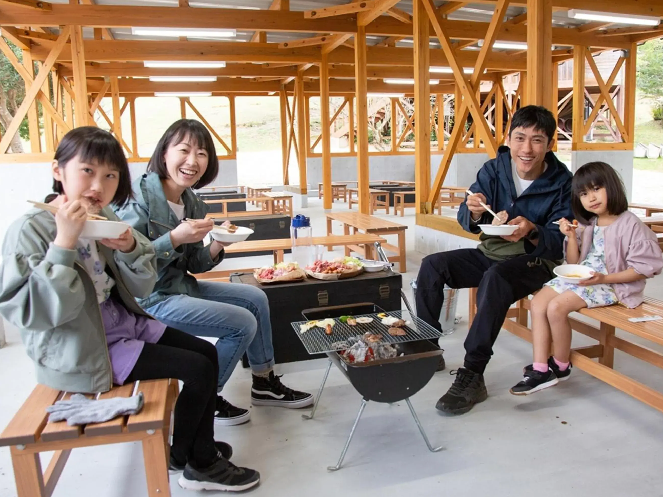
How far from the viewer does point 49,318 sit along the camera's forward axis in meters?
1.48

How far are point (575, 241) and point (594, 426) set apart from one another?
3.04 feet

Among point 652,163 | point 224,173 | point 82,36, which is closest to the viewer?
point 82,36

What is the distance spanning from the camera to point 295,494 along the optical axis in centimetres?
196

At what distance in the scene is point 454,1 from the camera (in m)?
7.00

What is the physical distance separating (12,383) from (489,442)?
2615mm

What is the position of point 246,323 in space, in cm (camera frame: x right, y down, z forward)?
(-38, 33, 238)

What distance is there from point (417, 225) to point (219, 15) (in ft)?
12.5

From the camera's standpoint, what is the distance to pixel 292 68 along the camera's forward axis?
39.2 feet

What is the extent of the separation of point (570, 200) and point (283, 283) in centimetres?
164

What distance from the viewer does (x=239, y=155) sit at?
96.1 feet

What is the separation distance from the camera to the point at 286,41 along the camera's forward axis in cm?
915

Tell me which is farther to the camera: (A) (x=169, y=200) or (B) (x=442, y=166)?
(B) (x=442, y=166)

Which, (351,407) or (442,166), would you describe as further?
(442,166)

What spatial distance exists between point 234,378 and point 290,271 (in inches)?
27.5

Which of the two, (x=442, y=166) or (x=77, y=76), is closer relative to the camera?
(x=442, y=166)

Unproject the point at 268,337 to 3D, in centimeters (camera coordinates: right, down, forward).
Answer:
(-31, 44, 265)

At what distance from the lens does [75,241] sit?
1.49m

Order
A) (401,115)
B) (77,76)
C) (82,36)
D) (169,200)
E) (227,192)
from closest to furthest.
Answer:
1. (169,200)
2. (77,76)
3. (82,36)
4. (227,192)
5. (401,115)

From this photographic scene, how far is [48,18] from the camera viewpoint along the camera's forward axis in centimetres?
657

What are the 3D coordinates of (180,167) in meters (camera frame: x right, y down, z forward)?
(-0.67, -0.36, 2.34)

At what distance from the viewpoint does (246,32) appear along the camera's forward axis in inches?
364

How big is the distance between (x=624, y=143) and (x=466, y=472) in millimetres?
10076
